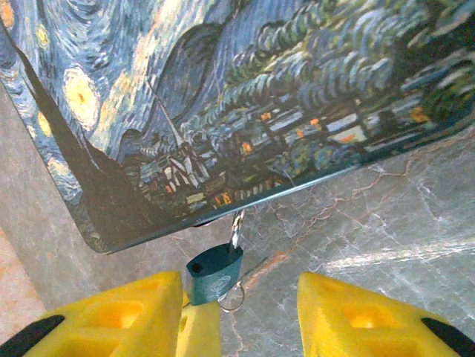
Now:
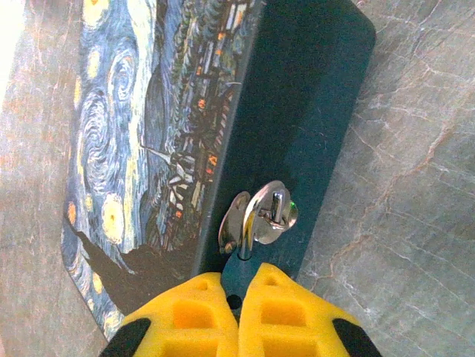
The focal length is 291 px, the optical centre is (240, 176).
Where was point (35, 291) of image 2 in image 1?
[8, 144]
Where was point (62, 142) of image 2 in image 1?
out of view
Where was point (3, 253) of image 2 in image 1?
out of view
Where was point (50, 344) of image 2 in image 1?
[34, 199]
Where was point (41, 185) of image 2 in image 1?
out of view
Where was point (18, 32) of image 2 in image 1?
out of view
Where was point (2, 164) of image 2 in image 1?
out of view
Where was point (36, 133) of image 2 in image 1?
out of view
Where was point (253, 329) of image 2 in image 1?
on the gripper
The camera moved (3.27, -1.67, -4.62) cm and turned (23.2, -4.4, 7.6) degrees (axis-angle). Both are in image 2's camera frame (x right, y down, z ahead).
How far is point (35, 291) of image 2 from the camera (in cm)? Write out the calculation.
Match in image 1: (8, 144)
Lens distortion: small
Without the rotation = (8, 144) rotated by (-23.2, 4.4, -7.6) degrees = (36, 293)
Shift in y = 293 − 291 = 2 px, too small to triangulate
Depth ≈ 42.6 cm
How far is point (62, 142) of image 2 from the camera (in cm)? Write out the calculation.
Match in image 1: out of view, so can't triangulate
Depth ≈ 34.1 cm
